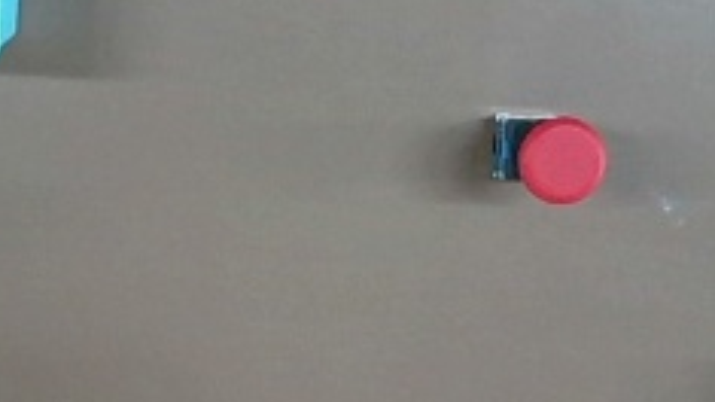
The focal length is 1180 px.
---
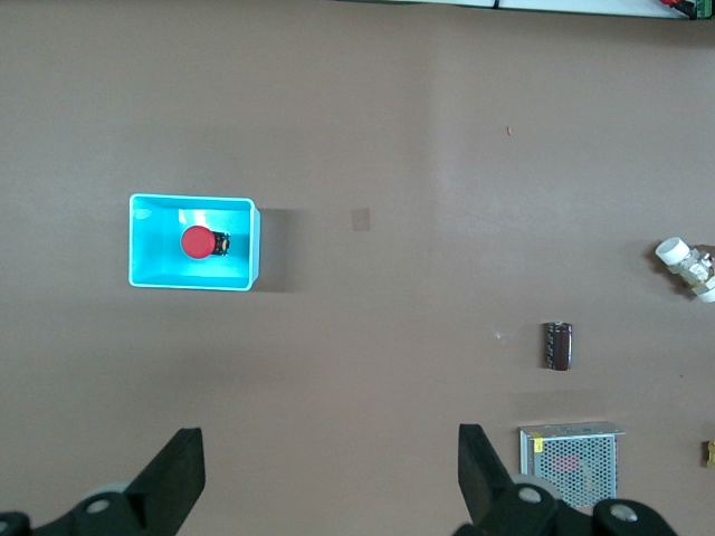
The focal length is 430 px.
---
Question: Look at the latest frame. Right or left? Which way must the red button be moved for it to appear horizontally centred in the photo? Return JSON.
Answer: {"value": "right"}

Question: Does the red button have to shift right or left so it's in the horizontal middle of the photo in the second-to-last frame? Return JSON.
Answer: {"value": "left"}

